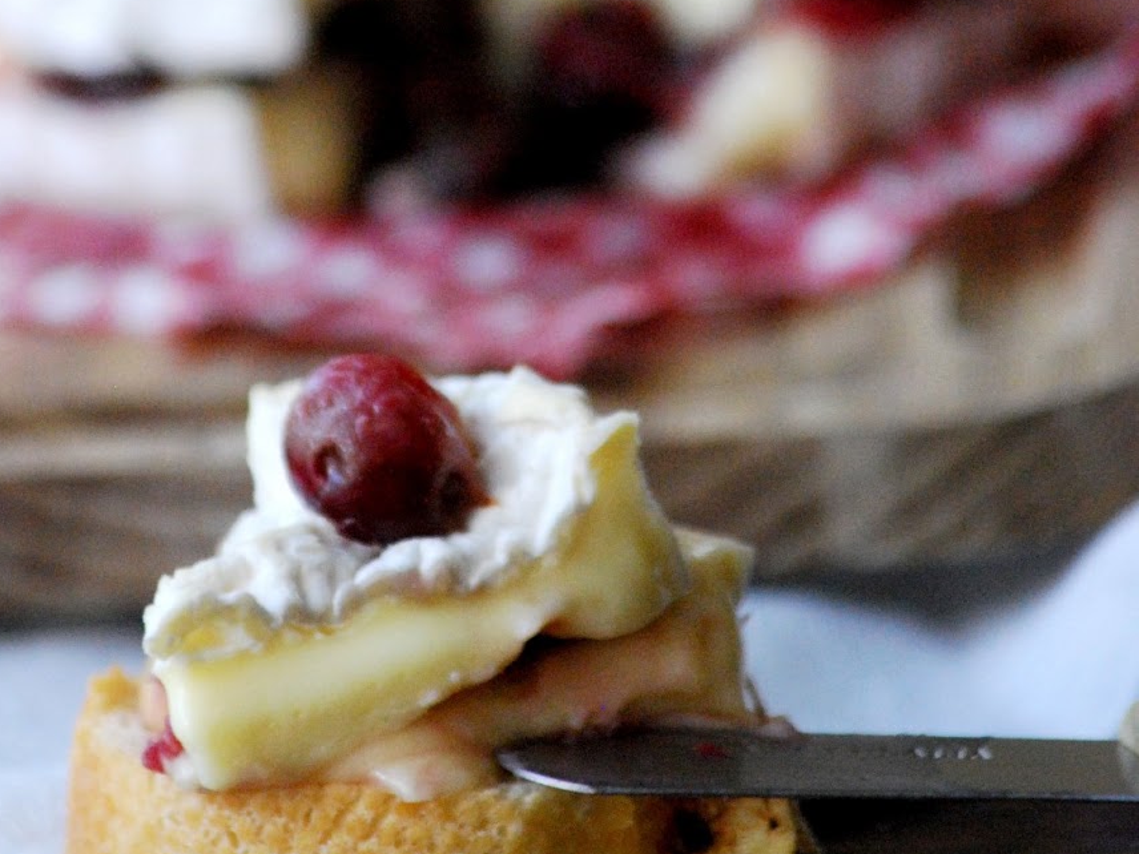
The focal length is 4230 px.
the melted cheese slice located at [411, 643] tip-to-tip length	4.5 centimetres.
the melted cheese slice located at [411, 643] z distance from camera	35.4 centimetres.
